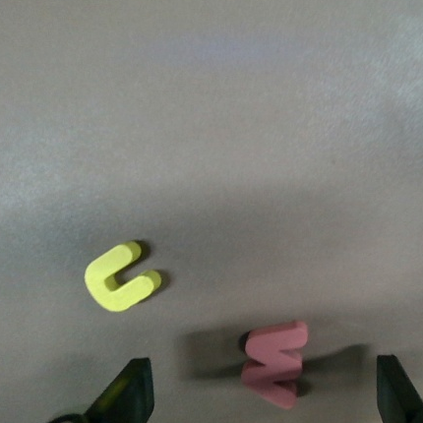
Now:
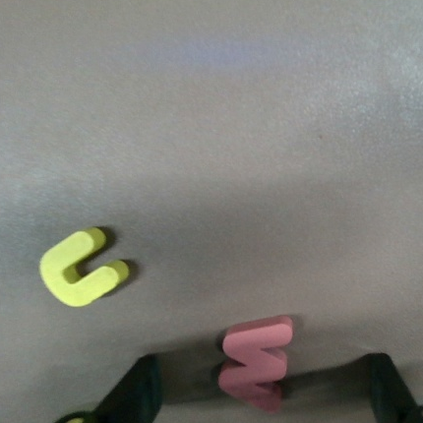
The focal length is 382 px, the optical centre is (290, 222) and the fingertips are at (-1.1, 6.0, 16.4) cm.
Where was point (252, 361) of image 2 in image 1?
[271, 361]
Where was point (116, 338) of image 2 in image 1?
[148, 340]
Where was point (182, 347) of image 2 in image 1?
[207, 348]
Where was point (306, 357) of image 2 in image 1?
[315, 345]
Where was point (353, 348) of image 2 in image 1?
[358, 335]
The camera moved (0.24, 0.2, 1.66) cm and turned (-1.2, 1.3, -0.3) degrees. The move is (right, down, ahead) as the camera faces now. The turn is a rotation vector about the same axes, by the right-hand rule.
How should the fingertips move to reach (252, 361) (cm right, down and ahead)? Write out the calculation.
Match in image 1: (271, 361)
Lens distortion: small, but the parallax is too slight for a reliable depth
Depth ≈ 13.8 cm
Right of the camera = (x − centre x) × depth / focal length = (252 − 290) × 13.8 / 382 = -1.4 cm
Down from the camera = (y − centre y) × depth / focal length = (361 − 222) × 13.8 / 382 = 5.0 cm
From the fingertips = (right, down, depth) − fingertips = (-1.4, 5.0, 13.8) − (-1.1, 6.0, 16.4) = (-0.3, -1.0, -2.6) cm
Is that point where the fingertips would close? maybe
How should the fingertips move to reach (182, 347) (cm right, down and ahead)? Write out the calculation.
Match in image 1: (207, 348)
Lens distortion: small
With the camera's turn undone = (207, 348) rotated by (1.2, -1.3, 0.3) degrees = (198, 339)
Disparity in x = 198 − 182 = 16 px
Pixels from centre = 198 − 290 = -92 px
Depth = (focal length × move right − pixels from centre × move ahead) / disparity = (382 × 0.24 − (-92) × 1.66) / 16 = (91.68 − (-152.72)) / 16 = 244.4 / 16 = 15.3 cm
Right of the camera = (x − centre x) × depth / focal length = (182 − 290) × 15.3 / 382 = -4.3 cm
Down from the camera = (y − centre y) × depth / focal length = (347 − 222) × 15.3 / 382 = 5.0 cm
From the fingertips = (right, down, depth) − fingertips = (-4.3, 5.0, 15.3) − (-1.1, 6.0, 16.4) = (-3.2, -1.0, -1.1) cm
Is that point where the fingertips would close? maybe
